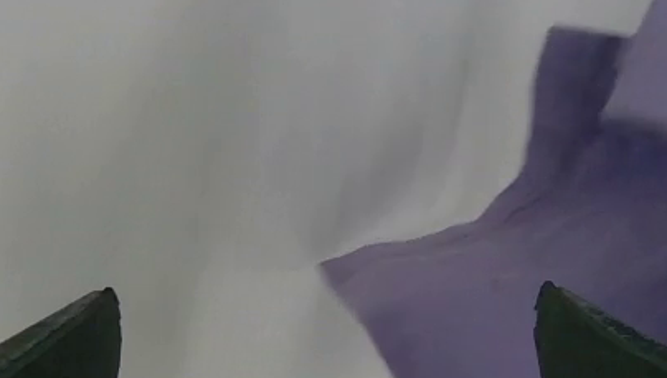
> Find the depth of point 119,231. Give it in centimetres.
28.1 cm
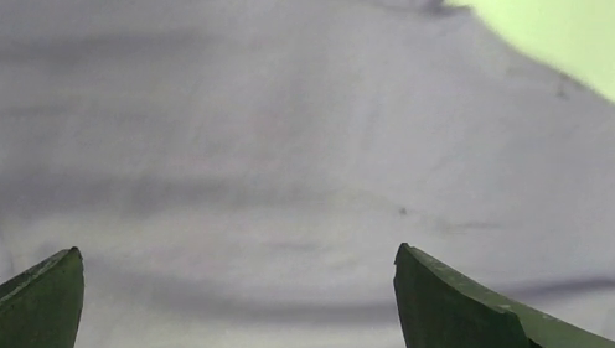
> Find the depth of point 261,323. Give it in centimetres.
26.4 cm
